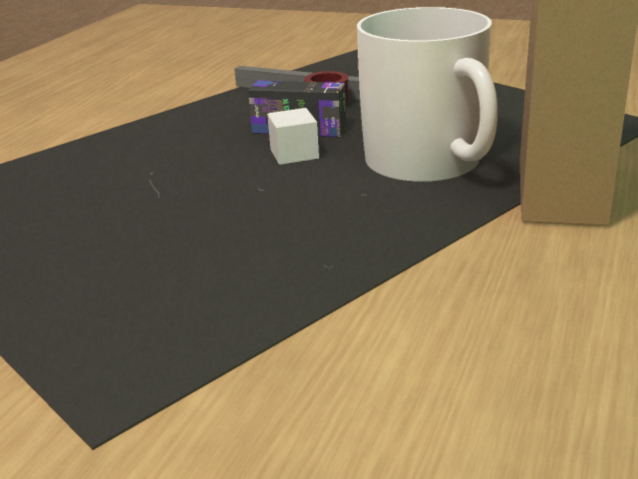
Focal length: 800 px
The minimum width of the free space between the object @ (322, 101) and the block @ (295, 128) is 1.6 centimetres.
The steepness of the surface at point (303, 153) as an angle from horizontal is 90 deg.
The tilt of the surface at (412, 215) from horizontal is 0 deg.
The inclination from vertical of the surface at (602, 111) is 0 deg.
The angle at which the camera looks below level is 29 deg.
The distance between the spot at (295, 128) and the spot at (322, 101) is 4.7 centimetres.
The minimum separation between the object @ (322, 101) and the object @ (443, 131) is 2.8 centimetres.
